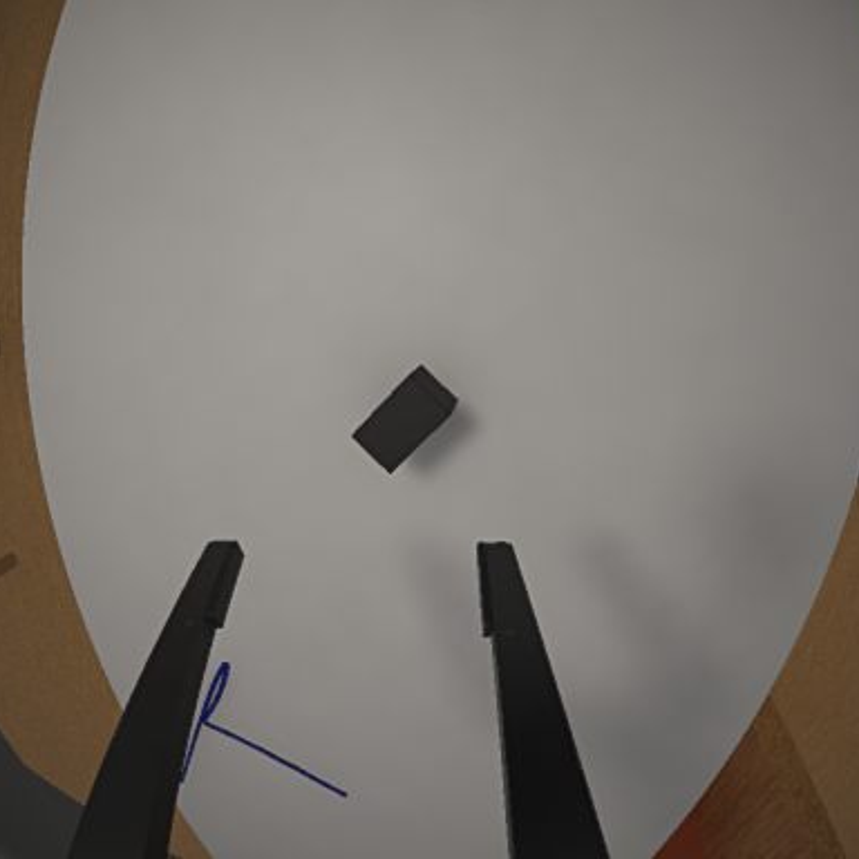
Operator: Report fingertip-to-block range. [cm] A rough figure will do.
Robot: 8 centimeters.
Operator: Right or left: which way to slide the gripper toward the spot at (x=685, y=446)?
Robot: Right.
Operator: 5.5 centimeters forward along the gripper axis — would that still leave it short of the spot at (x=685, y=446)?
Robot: Yes.
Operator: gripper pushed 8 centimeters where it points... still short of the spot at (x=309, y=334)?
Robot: Yes.
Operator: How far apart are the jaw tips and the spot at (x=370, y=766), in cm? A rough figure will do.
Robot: 30 centimeters.
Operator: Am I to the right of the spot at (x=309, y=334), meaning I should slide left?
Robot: Yes.
